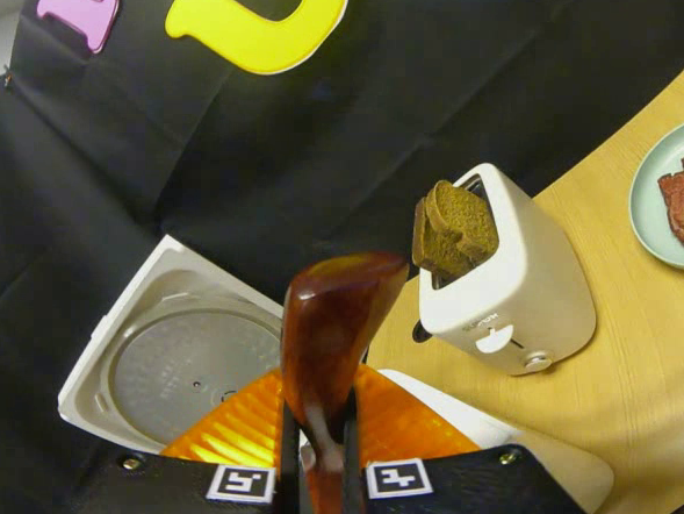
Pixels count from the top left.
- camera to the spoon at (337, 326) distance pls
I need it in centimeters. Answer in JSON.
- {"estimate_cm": 8.5}
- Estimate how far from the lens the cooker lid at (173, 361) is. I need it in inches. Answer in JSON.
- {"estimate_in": 11.8}
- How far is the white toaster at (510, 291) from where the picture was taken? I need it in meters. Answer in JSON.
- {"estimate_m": 0.282}
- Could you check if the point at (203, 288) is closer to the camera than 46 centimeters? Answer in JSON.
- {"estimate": true}
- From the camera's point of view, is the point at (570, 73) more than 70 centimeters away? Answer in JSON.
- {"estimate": false}
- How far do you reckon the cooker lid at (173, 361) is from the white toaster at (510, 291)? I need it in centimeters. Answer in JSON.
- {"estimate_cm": 29.3}
